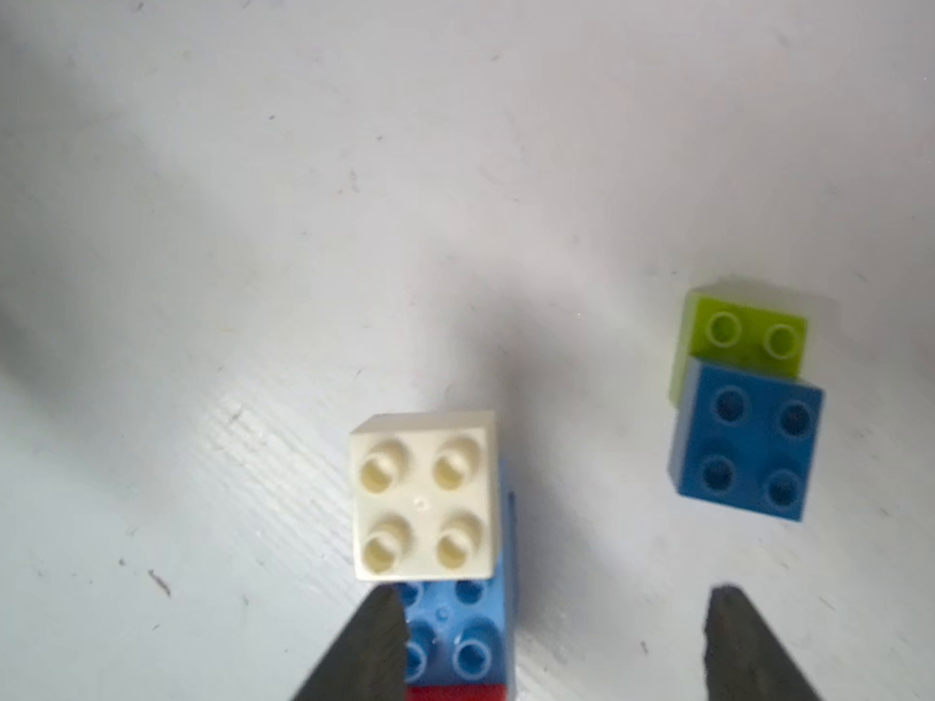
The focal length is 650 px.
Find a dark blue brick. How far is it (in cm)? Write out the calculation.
Pixel: (744, 417)
Edge pixels: (678, 425), (812, 454)
Size in pixels = sqrt((812 - 678)**2 + (454 - 425)**2) = 137 px
Actual size ~ 3.4 cm
Depth = focal length * actual size / size in pixels = 650 * 3.4 / 137 = 16.1 cm
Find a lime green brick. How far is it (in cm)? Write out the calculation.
Pixel: (744, 337)
Edge pixels: (677, 345), (800, 366)
Size in pixels = sqrt((800 - 677)**2 + (366 - 345)**2) = 125 px
Actual size ~ 3.4 cm
Depth = focal length * actual size / size in pixels = 650 * 3.4 / 125 = 17.7 cm
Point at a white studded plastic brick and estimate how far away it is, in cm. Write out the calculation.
Pixel: (422, 462)
Edge pixels: (354, 499), (500, 494)
Size in pixels = sqrt((500 - 354)**2 + (499 - 494)**2) = 146 px
Actual size ~ 3.3 cm
Depth = focal length * actual size / size in pixels = 650 * 3.3 / 146 = 14.7 cm
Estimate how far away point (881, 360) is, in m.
0.20
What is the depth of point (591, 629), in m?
0.20
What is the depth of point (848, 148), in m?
0.20
